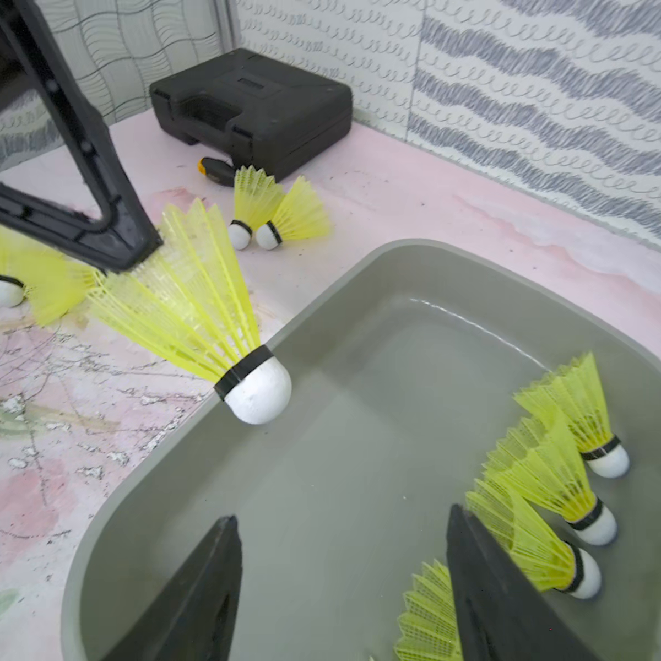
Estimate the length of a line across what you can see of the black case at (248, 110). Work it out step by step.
Real size ≈ 25.5 cm
Edges: (160, 80), (335, 141)
Size in pixels = √((335 − 160)² + (141 − 80)²) = 185 px
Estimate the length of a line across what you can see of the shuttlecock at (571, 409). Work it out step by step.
Real size ≈ 8.1 cm
Edges: (551, 372), (609, 477)
Size in pixels = √((609 − 551)² + (477 − 372)²) = 120 px
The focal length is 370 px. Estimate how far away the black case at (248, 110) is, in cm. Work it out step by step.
Distance = focal length × real size ÷ size in pixels = 370 × 25.5 ÷ 185 = 51.0 cm
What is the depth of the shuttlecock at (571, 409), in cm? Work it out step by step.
Distance = focal length × real size ÷ size in pixels = 370 × 8.1 ÷ 120 = 25.0 cm
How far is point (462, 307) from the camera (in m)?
0.347
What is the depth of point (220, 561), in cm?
8.0
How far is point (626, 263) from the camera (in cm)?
41.2
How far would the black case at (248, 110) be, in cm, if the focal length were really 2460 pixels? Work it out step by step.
Distance = focal length × real size ÷ size in pixels = 2460 × 25.5 ÷ 185 = 339.1 cm
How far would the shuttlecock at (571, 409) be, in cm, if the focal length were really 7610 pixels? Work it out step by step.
Distance = focal length × real size ÷ size in pixels = 7610 × 8.1 ÷ 120 = 513.7 cm
